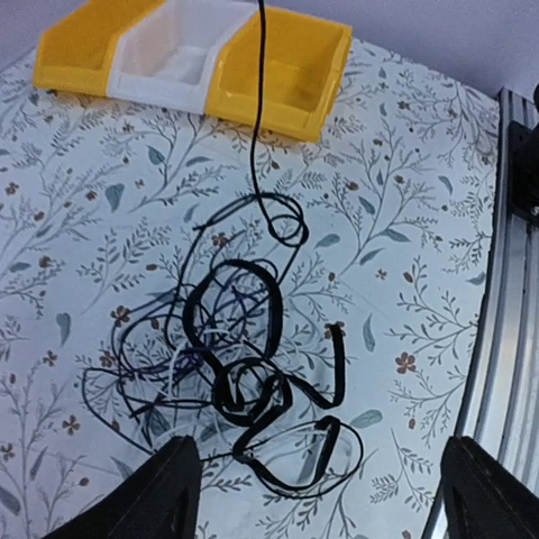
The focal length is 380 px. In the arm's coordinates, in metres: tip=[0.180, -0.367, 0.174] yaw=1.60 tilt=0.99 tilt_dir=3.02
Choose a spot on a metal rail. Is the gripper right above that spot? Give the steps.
Metal rail: pixel (526, 326)
Where the gripper would land: (267, 462)
Gap right in the image ≈ 0.241 m
Gap up in the image ≈ 0.114 m
Image right, in the arm's axes = (cos(yaw), sin(yaw)) = (cos(1.60), sin(1.60)) = (-0.029, 1.000)
Image up, in the arm's axes = (-sin(yaw), cos(yaw)) = (-1.000, -0.029)
Move = gap right × image right + gap up × image up = 0.241 × (-0.029, 1.000) + 0.114 × (-1.000, -0.029) = (-0.121, 0.238) m
Target = tip + move = (0.180, -0.367) + (-0.121, 0.238) = (0.059, -0.129) m
Distance to move = √((-0.121)² + 0.238²) = 0.267 m
Lined up (within 0.02 m)? 0.267 ≥ 0.02, so no
